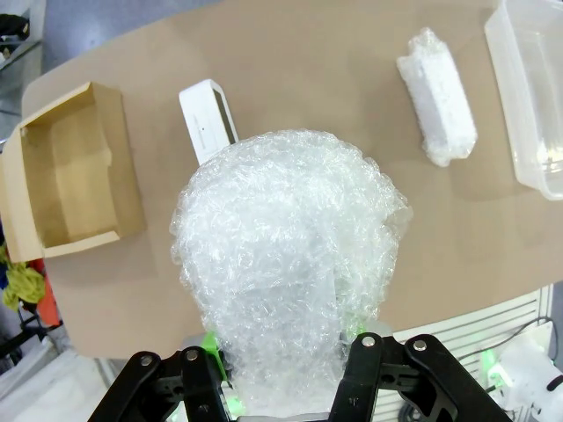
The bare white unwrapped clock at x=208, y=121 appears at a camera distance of 40 cm.
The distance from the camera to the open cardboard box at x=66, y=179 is 50 cm.
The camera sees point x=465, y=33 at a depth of 42 cm.
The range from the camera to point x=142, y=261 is 51 cm.
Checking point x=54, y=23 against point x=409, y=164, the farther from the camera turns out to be point x=54, y=23.
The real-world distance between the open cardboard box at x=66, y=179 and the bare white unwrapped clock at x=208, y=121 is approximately 33 cm.
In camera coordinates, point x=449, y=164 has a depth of 45 cm.
